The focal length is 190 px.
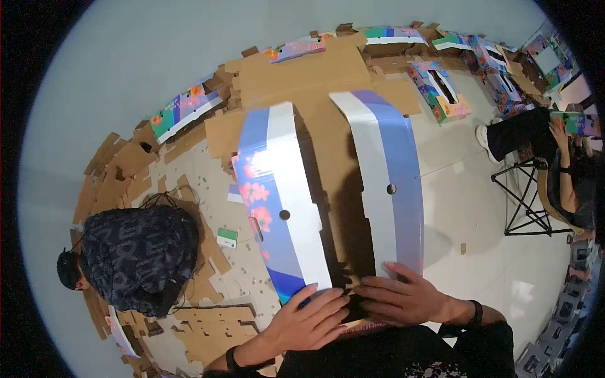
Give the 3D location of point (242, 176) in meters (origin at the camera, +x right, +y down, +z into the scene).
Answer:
(-0.092, -0.031, 0.240)

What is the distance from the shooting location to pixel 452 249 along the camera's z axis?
0.747m

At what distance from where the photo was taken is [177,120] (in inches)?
31.23

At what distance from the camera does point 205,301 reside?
835 mm

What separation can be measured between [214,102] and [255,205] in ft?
2.917

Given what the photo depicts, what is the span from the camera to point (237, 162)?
23.6 centimetres

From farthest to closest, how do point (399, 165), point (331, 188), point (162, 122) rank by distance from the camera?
point (162, 122), point (331, 188), point (399, 165)

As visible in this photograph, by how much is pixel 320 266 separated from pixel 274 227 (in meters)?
0.089

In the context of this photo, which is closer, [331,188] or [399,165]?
[399,165]

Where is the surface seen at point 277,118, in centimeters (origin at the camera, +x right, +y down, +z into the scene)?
(-5.2, -11.9, 26.1)

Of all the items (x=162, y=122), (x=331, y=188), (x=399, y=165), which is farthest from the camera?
(x=162, y=122)

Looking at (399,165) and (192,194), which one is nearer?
(399,165)

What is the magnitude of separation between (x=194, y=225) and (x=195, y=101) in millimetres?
656

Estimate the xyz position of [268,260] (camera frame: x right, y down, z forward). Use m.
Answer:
(-0.065, 0.089, 0.270)

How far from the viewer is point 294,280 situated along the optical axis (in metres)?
0.280

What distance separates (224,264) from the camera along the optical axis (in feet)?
2.835

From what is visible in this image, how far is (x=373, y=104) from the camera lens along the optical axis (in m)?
0.243

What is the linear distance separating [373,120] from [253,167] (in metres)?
0.166

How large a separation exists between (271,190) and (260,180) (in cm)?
2.0

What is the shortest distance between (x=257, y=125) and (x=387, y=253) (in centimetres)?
27.3

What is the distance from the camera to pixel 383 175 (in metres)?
0.244

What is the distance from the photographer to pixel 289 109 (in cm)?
27.6
